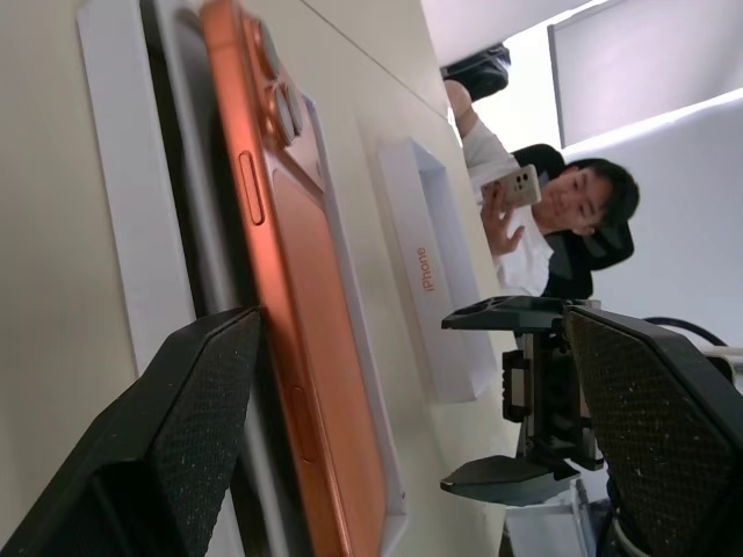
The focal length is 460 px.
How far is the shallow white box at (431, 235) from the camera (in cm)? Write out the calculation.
Actual size ≈ 19.1 cm
Edges: (407, 139), (472, 399)
Size in the image = √((472 - 407)² + (399 - 139)²) = 268 px
Distance from the camera = focal length × actual size / size in the image = 460 × 19.1 / 268 = 32.8 cm
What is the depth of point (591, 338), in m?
0.090
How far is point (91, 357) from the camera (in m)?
0.099
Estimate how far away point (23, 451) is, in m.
0.083
